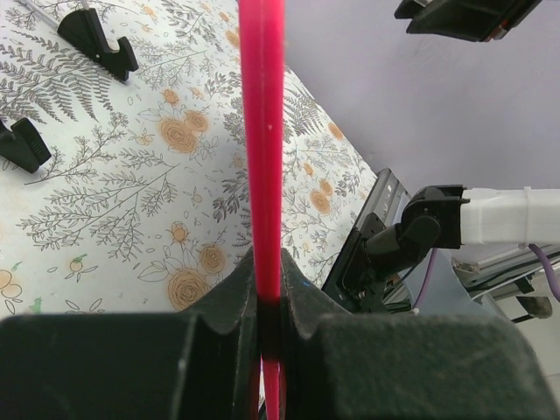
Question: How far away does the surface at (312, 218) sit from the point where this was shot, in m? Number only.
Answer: 0.459

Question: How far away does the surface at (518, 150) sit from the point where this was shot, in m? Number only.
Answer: 0.608

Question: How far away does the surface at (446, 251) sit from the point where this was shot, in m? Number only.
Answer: 0.735

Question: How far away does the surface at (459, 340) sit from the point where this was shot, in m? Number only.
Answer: 0.032

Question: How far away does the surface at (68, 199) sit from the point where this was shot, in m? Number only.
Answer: 0.256

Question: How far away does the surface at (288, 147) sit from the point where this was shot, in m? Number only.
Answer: 0.505

